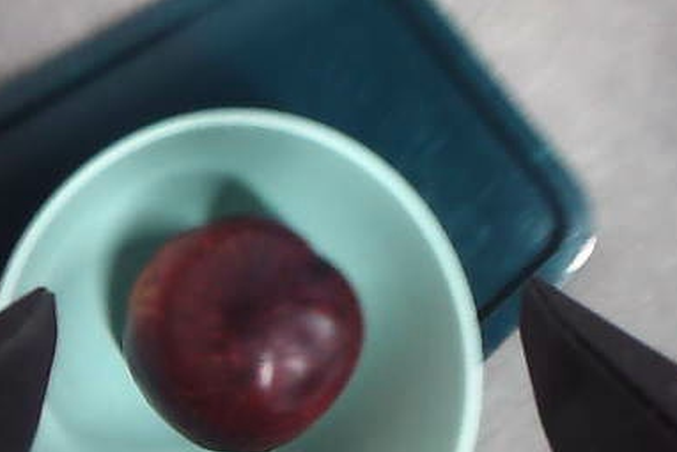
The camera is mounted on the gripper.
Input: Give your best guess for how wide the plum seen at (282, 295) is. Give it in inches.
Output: I'd say 2 in.
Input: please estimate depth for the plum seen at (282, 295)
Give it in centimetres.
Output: Maybe 20 cm.
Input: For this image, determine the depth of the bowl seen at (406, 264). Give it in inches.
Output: 9 in or so.
